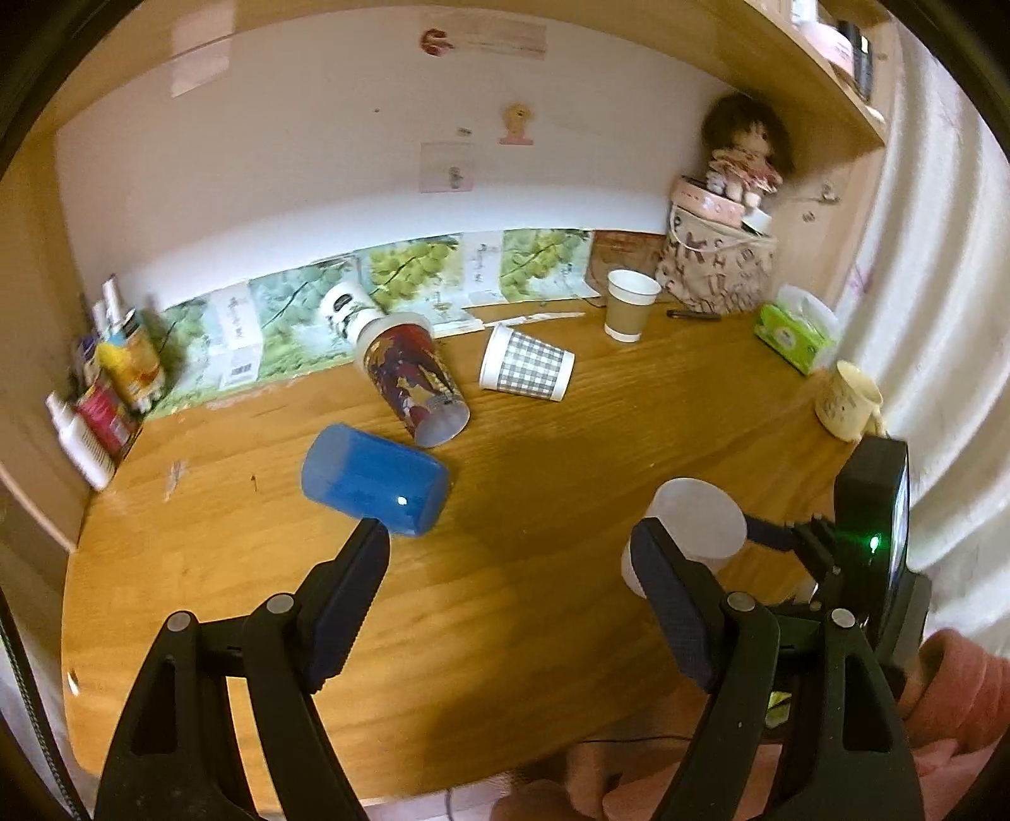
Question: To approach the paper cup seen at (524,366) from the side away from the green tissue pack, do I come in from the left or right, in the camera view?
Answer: Left

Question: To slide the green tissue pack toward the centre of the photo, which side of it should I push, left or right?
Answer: Right

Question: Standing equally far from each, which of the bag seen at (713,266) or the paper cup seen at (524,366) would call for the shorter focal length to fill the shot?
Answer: The bag

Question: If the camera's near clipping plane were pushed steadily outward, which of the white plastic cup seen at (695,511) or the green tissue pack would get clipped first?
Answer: The white plastic cup

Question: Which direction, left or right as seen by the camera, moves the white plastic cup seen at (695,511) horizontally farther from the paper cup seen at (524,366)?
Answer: Right

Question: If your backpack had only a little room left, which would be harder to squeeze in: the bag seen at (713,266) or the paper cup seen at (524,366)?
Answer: The bag

